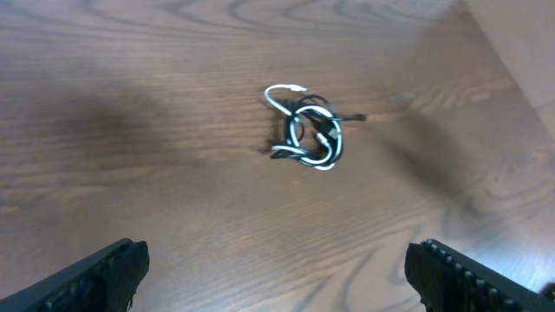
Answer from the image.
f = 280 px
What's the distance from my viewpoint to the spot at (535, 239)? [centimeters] 55.5 centimeters.
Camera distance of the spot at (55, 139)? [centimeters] Its depth is about 29.2 centimeters.
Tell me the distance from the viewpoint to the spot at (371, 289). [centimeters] 37.3 centimeters from the camera.
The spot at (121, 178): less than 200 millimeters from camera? No.
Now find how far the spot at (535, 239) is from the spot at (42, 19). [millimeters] Roughly 886 millimeters.
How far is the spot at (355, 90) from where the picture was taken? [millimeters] Maybe 506 millimeters.
